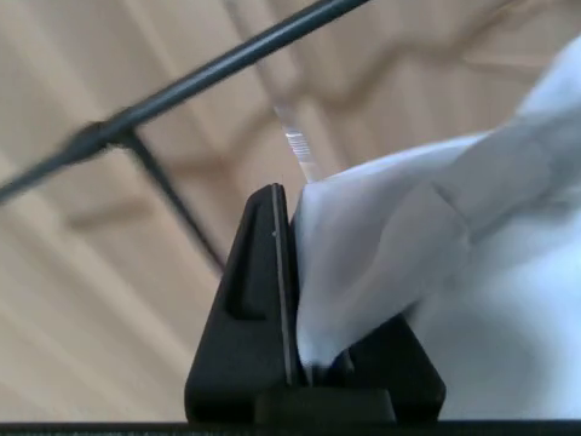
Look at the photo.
* **depth of the spot at (120, 416):** 98.8 centimeters
* **more distant: the spot at (439, 110) or the spot at (272, 69):** the spot at (439, 110)
* **viewer distance to the spot at (67, 384):** 89.8 centimeters
